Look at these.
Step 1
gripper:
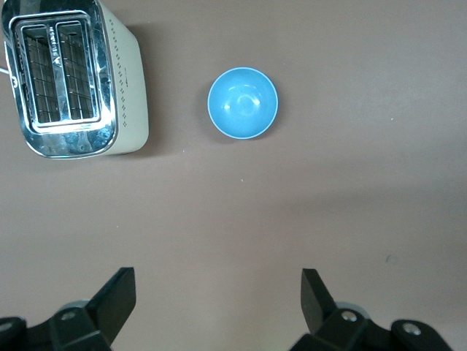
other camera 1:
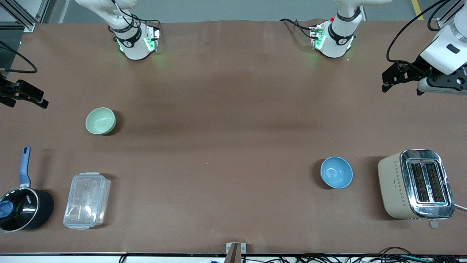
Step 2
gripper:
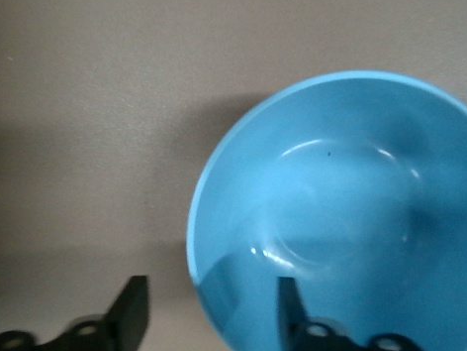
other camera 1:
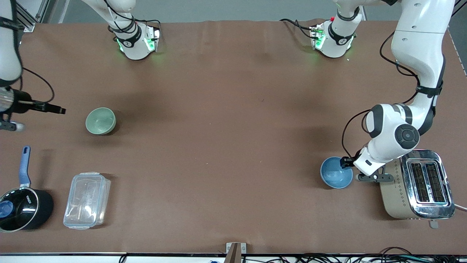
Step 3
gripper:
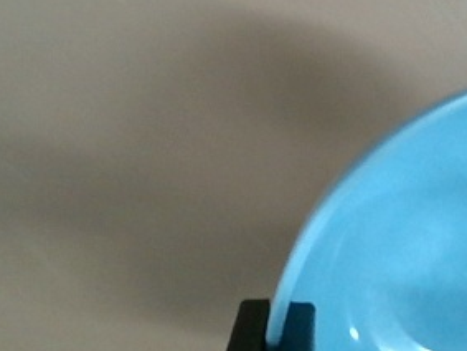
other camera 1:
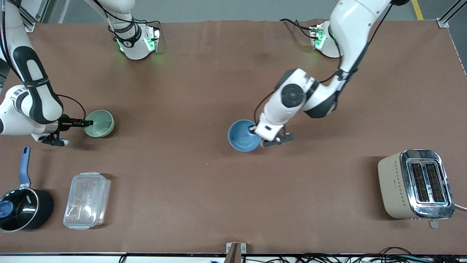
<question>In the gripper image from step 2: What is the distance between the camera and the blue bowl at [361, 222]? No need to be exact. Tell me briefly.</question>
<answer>The camera is 20 centimetres from the blue bowl at [361, 222].</answer>
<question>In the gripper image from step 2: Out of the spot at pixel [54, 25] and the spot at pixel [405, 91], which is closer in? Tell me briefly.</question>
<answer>Closer: the spot at pixel [405, 91]</answer>
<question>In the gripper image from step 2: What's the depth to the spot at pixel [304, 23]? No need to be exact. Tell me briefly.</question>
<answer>Roughly 19 centimetres from the viewpoint.</answer>
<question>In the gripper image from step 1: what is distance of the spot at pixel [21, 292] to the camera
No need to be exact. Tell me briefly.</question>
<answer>About 65 centimetres from the camera.</answer>
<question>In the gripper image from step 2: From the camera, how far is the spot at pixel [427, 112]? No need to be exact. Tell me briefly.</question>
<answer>16 centimetres or so.</answer>
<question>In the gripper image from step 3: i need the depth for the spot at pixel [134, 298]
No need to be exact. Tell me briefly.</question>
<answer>That's 27 centimetres.</answer>
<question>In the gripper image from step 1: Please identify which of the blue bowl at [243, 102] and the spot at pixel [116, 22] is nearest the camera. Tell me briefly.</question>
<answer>It looks like the spot at pixel [116, 22] is nearer.</answer>
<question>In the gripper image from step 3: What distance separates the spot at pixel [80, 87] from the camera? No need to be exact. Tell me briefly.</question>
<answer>Estimated at 25 centimetres.</answer>
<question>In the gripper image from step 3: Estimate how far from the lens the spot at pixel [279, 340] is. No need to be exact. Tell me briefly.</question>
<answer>The depth is 15 centimetres.</answer>
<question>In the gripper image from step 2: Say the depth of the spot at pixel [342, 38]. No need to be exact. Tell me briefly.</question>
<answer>Roughly 19 centimetres from the viewpoint.</answer>
